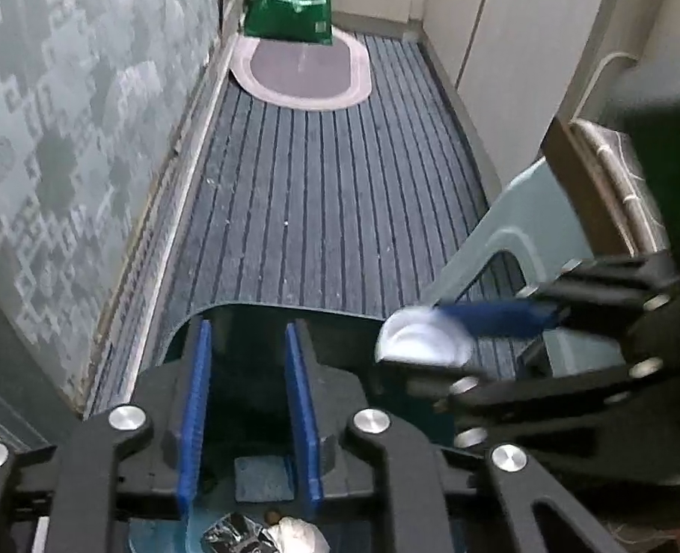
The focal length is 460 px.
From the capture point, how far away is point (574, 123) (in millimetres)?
268

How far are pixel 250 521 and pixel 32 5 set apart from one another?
1.727 ft

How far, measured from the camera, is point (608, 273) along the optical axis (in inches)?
6.95

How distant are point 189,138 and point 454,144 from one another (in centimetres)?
63.5

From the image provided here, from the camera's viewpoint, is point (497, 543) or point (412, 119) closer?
point (497, 543)

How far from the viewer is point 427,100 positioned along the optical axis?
116.5 centimetres

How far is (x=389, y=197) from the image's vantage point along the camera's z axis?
88.5cm

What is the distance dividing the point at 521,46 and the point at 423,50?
2.246 feet

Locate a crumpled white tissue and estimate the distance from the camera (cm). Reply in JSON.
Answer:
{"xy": [301, 543], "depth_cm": 46.4}

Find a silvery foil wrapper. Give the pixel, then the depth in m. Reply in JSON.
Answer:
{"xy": [240, 539], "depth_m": 0.443}

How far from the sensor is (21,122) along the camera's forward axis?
8.65 inches

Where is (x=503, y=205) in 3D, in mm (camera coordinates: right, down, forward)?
(132, -52, 347)

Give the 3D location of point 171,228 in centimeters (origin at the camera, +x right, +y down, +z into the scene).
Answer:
(-25.3, -7.0, 65.9)

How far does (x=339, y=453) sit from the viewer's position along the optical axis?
8.1cm

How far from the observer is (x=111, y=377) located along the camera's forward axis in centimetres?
46.3

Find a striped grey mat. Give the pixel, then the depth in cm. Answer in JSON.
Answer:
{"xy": [326, 199], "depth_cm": 84.7}

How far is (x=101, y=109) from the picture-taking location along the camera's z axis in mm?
347

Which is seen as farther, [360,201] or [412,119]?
[412,119]

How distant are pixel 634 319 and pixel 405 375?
9.4 cm

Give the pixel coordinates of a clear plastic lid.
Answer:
(423, 345)

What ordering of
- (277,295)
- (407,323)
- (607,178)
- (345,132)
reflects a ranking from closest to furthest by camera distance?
(407,323)
(607,178)
(277,295)
(345,132)

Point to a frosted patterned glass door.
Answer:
[27,19]
